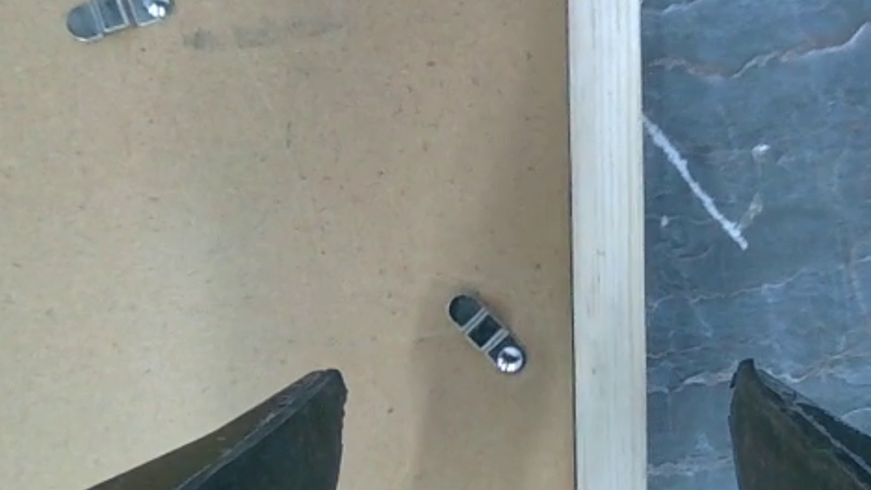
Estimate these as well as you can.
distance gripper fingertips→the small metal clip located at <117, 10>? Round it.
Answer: Looks like 0.13 m.
